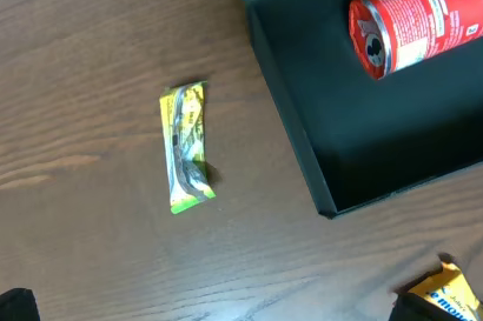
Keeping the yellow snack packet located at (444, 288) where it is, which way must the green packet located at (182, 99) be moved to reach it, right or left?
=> right
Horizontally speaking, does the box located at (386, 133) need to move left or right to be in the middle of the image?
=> left
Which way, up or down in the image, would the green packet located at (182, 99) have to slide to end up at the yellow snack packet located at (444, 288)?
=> down
